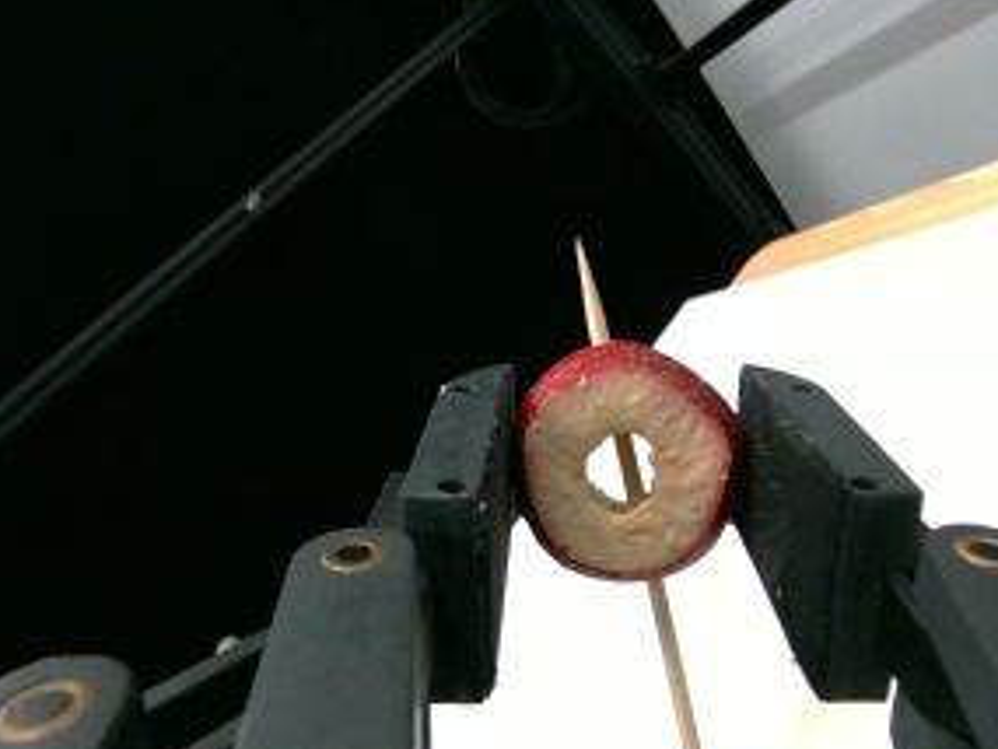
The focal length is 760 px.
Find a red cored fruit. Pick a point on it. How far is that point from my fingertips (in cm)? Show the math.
Where the fingertips would meet: at (622, 425), depth ≈ 11.2 cm
Red cored fruit: at (618, 390), depth ≈ 8.3 cm
Ahead = object depth - fingertip depth = 8.3 - 11.2 = -2.9 cm
Right of the fingertips ≈ -0.3 cm
Down from the fingertips ≈ -0.5 cm
Distance = sqrt(ahead^2 + right^2 + down^2) = sqrt((-2.9)^2 + (-0.3)^2 + (-0.5)^2) = 3.0 cm
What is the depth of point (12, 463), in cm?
103.4
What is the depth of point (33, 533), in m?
1.04
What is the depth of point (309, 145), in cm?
124.8
